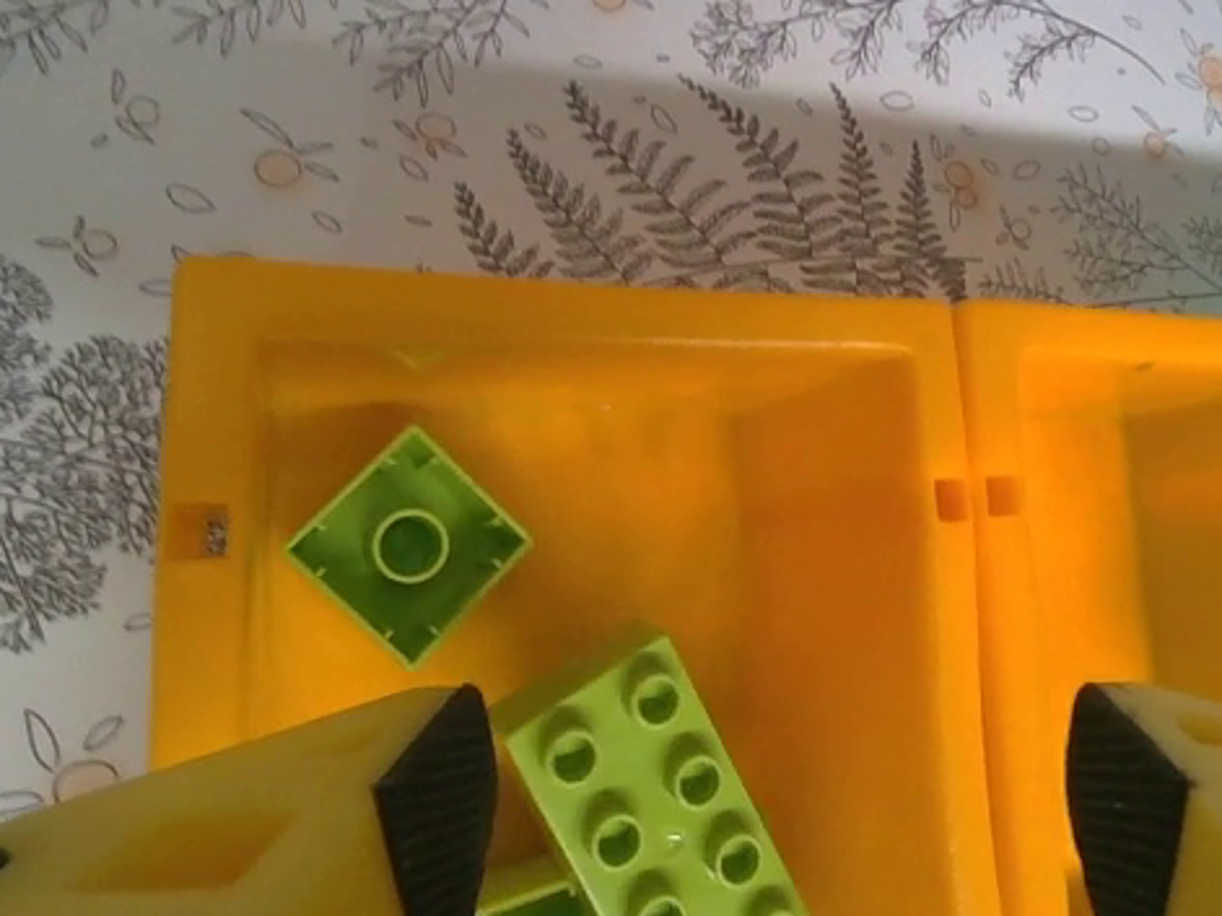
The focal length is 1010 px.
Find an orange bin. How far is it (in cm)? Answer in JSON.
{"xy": [732, 470], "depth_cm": 23.4}
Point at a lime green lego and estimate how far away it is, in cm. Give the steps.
Position in the image: (416, 541)
Endpoints: (349, 606), (472, 483)
Size in pixels = √((472 − 349)² + (606 − 483)²) = 174 px
True size ≈ 3.0 cm
Distance = focal length × true size / size in pixels = 1010 × 3.0 / 174 = 17.4 cm
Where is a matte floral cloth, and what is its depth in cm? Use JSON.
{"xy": [875, 16], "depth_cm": 28.1}
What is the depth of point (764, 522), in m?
0.225
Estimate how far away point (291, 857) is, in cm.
6.2
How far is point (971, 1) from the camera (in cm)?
29.7
